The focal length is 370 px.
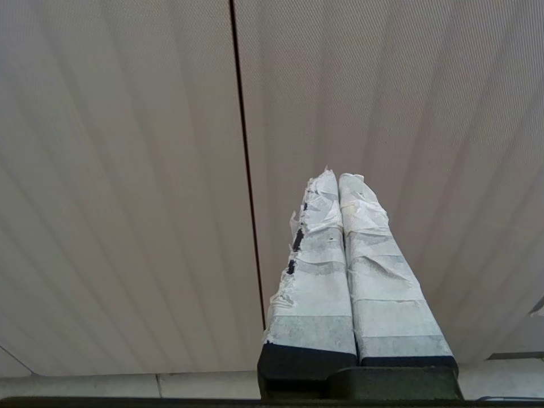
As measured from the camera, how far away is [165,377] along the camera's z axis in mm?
708

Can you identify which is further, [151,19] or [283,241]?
[283,241]

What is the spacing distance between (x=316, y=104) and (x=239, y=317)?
1.076 ft

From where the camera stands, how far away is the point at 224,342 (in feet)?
1.84

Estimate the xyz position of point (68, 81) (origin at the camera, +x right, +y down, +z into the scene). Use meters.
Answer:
(-0.140, -0.085, 0.269)

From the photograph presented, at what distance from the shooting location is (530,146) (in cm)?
31.1

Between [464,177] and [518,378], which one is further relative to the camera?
[518,378]

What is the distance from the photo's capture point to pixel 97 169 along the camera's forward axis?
32.4 cm

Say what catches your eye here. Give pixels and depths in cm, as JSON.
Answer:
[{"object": "ribbed cabinet door", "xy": [114, 170], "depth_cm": 32.4}]

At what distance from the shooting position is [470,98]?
0.914ft

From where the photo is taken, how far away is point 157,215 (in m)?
0.36

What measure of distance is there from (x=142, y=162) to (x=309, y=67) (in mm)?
159

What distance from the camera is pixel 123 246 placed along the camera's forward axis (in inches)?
15.49

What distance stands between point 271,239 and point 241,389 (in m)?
0.43

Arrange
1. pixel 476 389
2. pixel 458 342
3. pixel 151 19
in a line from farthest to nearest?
pixel 476 389
pixel 458 342
pixel 151 19

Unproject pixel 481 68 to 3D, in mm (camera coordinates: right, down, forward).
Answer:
(157, -102, 262)

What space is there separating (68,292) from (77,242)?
10.0cm

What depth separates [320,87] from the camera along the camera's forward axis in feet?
0.90
